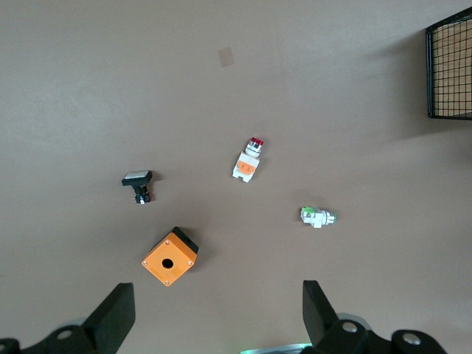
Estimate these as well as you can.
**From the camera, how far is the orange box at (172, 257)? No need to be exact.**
I'd estimate 0.54m.

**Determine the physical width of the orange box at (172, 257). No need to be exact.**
About 0.10m.

